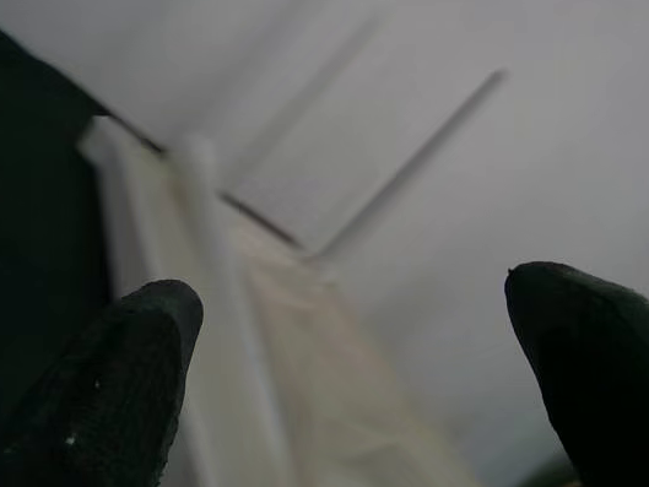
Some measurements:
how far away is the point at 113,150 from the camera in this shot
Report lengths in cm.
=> 41.8
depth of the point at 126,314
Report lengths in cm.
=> 7.7
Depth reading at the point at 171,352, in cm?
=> 7.9
